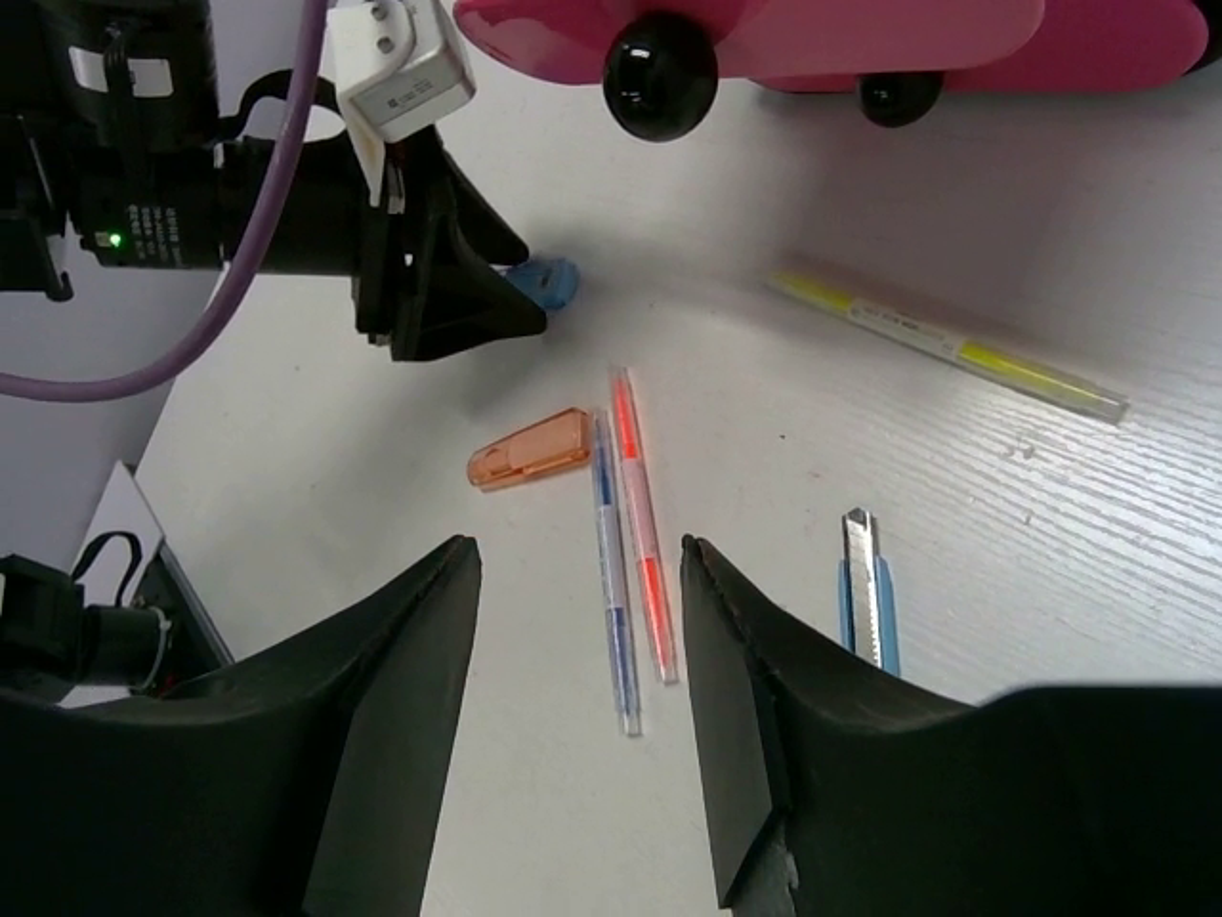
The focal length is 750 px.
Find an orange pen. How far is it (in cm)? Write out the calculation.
Pixel: (634, 478)
Endpoints: (615, 367), (669, 682)
Apparent size = sqrt((669 - 615)**2 + (682 - 367)**2) = 320 px
Physical size ~ 15.2 cm
Distance from the camera = focal length * physical size / apparent size = 750 * 15.2 / 320 = 35.6 cm
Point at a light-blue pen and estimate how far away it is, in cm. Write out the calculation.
Pixel: (625, 686)
Endpoints: (594, 409), (631, 734)
Apparent size = sqrt((631 - 594)**2 + (734 - 409)**2) = 327 px
Physical size ~ 15.4 cm
Distance from the camera = focal length * physical size / apparent size = 750 * 15.4 / 327 = 35.3 cm
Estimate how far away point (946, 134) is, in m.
0.293
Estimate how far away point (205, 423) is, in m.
0.694
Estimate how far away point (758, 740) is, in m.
0.076
